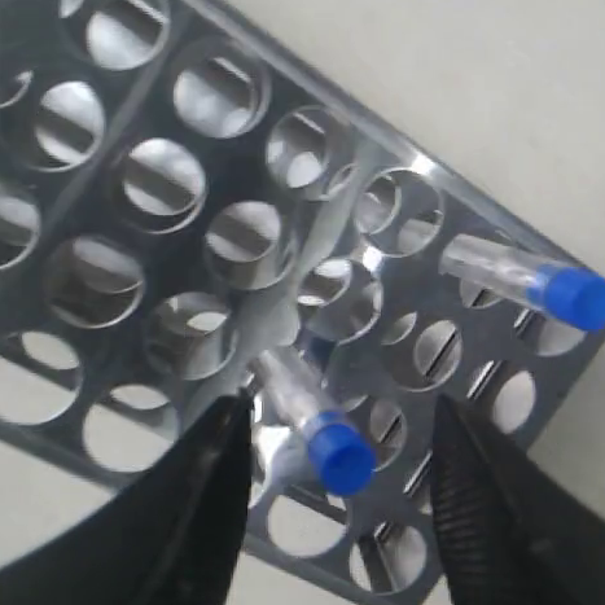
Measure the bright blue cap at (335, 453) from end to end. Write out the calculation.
Real span ≈ 1.5 cm
Endpoints: (317, 431), (363, 486)
Span in pixels = √((363 − 317)² + (486 − 431)²) = 72 px
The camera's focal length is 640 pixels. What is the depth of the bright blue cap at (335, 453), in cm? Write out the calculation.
Depth = focal length × real span / span in pixels = 640 × 1.5 / 72 = 13.3 cm
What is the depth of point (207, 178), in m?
0.15
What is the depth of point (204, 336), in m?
0.16
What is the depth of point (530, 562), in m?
0.07
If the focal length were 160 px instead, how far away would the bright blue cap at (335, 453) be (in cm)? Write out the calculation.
Depth = focal length × real span / span in pixels = 160 × 1.5 / 72 = 3.3 cm
